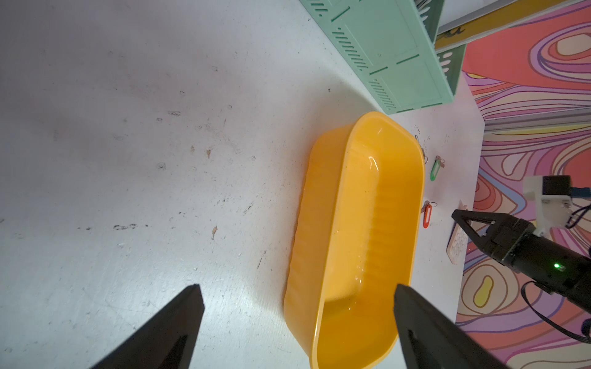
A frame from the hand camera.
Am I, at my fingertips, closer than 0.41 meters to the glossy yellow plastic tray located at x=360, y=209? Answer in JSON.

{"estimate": true}

